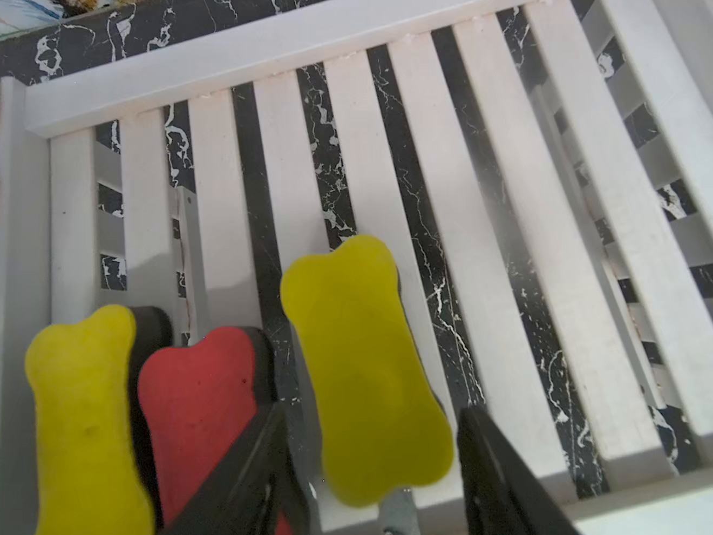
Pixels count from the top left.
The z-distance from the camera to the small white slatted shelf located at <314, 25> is 15 cm.
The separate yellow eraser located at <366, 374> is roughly 3 cm across.
